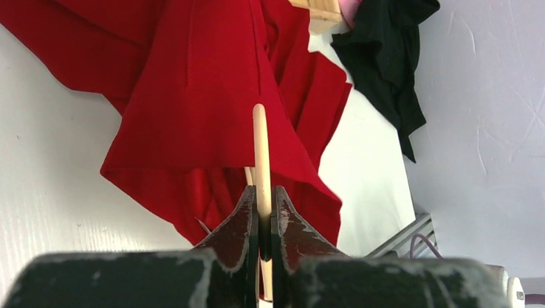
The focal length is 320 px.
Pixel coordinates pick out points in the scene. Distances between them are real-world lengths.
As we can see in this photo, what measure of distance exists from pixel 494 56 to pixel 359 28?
0.31 m

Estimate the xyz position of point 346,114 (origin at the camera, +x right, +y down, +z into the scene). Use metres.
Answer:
(0.137, -0.073, 0.589)

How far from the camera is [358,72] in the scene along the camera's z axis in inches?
24.28

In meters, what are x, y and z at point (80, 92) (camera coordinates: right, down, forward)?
(-0.179, -0.057, 0.293)

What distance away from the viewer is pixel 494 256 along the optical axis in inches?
27.34

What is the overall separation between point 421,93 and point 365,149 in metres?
0.25

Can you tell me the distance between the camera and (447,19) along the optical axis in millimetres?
683

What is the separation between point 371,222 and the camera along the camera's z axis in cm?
59.6

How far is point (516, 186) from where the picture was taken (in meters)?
0.65

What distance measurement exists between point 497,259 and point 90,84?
824 millimetres

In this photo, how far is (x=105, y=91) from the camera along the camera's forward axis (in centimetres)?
28.9

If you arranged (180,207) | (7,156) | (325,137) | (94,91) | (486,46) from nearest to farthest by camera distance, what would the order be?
(7,156) → (94,91) → (180,207) → (325,137) → (486,46)

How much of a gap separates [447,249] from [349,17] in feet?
1.91

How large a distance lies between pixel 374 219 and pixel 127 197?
0.46 m

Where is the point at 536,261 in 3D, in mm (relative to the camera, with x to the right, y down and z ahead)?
(535, 219, 643)

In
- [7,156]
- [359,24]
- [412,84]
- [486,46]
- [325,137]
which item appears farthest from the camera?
[412,84]

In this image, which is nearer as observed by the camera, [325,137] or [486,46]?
[325,137]

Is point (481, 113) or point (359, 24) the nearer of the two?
point (359, 24)

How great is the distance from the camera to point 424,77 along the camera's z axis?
73.6 centimetres

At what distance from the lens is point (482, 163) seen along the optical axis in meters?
0.68

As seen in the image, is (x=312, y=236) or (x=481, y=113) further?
(x=481, y=113)

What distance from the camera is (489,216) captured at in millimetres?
689

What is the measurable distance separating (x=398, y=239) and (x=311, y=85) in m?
0.38
